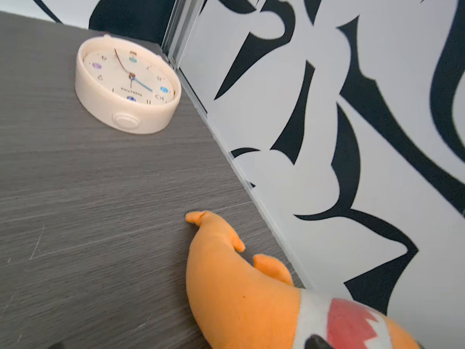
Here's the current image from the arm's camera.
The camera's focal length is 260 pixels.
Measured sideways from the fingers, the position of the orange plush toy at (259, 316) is 4cm right.
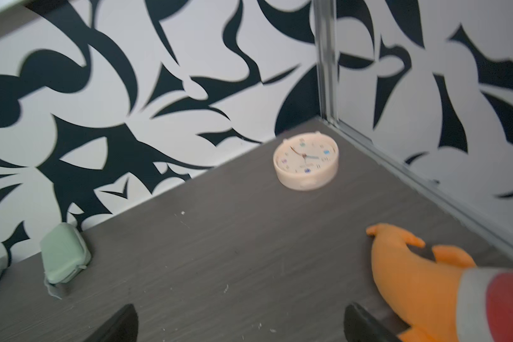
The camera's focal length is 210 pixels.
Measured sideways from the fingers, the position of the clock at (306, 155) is 11cm right.
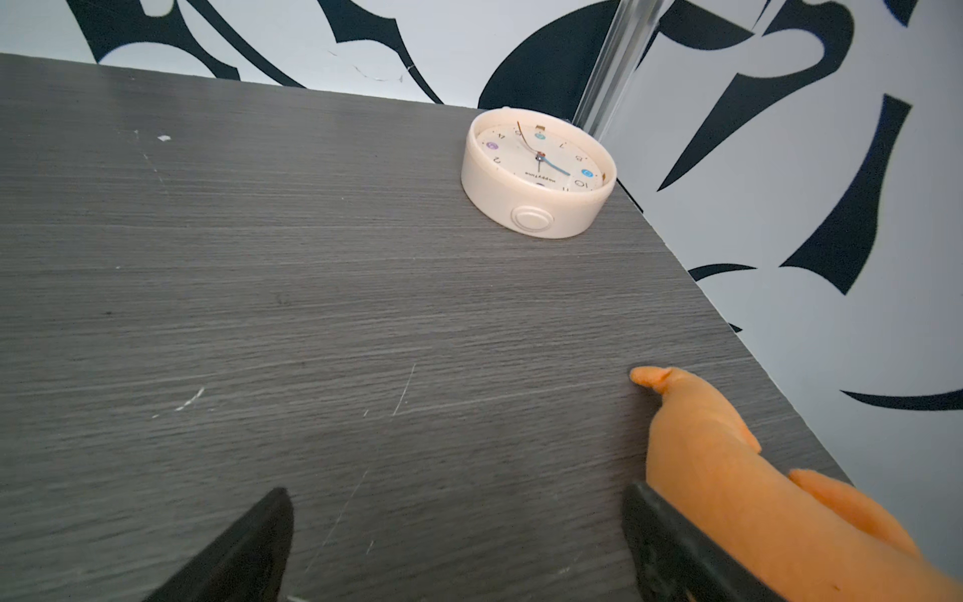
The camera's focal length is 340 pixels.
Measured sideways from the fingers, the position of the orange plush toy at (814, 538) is 10cm right.
